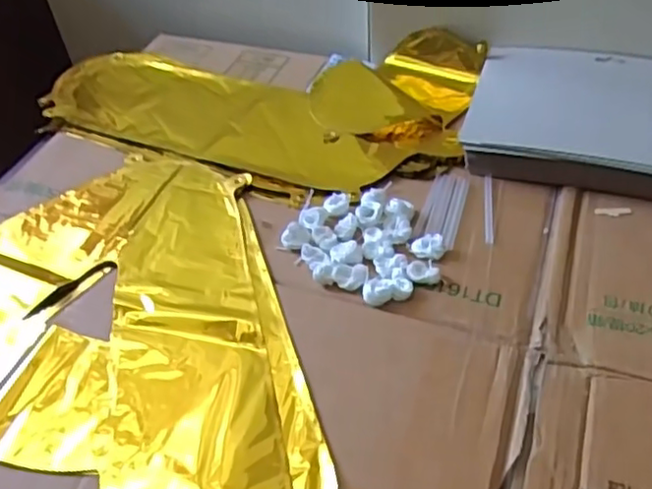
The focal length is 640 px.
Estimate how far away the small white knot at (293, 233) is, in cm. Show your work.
Endpoints: (280, 236), (310, 236)
Physical size ≈ 2.3 cm
Size in pixels = 310 - 280 = 30 px
Distance = focal length · physical size / size in pixels = 640 · 2.3 / 30 = 49.1 cm
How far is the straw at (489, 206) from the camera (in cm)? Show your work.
Endpoints: (488, 175), (489, 244)
Physical size ≈ 5.5 cm
Size in pixels = √((489 - 488)² + (244 - 175)²) = 69 px
Distance = focal length · physical size / size in pixels = 640 · 5.5 / 69 = 51.0 cm
